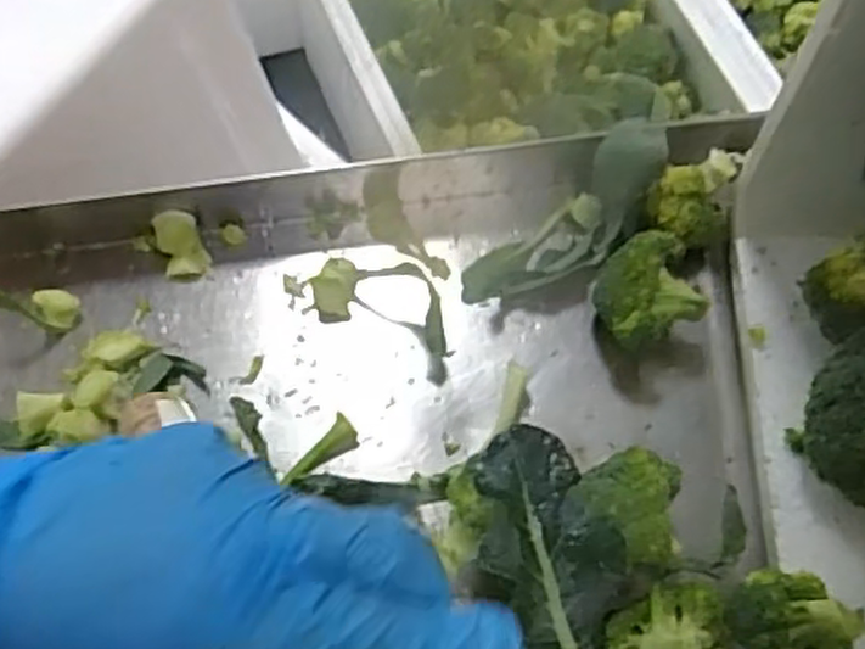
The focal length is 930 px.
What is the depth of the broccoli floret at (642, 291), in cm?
46.7
